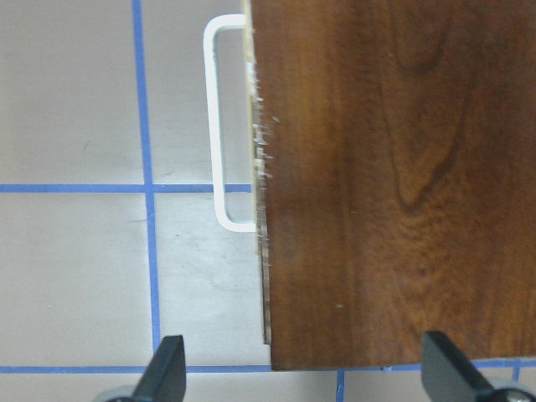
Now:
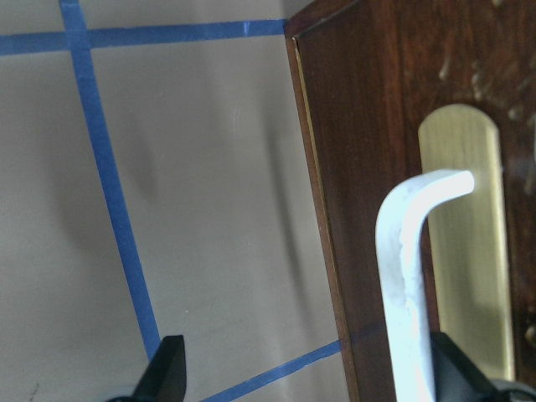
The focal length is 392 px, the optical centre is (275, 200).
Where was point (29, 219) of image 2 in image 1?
[101, 38]
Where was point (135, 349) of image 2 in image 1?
[135, 128]
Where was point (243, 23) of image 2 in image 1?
out of view
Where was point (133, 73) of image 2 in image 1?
out of view
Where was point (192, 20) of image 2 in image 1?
out of view
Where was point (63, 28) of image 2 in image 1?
out of view
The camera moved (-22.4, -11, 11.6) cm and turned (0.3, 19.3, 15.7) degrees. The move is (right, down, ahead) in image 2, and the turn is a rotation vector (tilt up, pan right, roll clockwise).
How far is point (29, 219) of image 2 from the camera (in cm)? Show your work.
In image 1: (101, 38)
Lens distortion: small
Without the rotation = (101, 38) rotated by (-0.3, -19.3, -15.7) degrees = (-145, 85)
Parallax in x = -145 - 29 = -174 px
Pixels from centre = -145 - 275 = -420 px
Depth = (focal length · move right - pixels from centre · move ahead) / parallax = (392 · (-22.4) - (-420) · 11.6) / (-174) = (-8780.8 - (-4872)) / (-174) = -3908.8 / (-174) = 22.5 cm
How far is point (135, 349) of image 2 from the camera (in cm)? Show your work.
In image 1: (135, 128)
Lens distortion: small
Without the rotation = (135, 128) rotated by (-0.3, -19.3, -15.7) degrees = (-59, 185)
Parallax in x = -59 - 135 = -194 px
Pixels from centre = -59 - 275 = -334 px
Depth = (focal length · move right - pixels from centre · move ahead) / parallax = (392 · (-22.4) - (-334) · 11.6) / (-194) = (-8780.8 - (-3874.4)) / (-194) = -4906.4 / (-194) = 25.3 cm
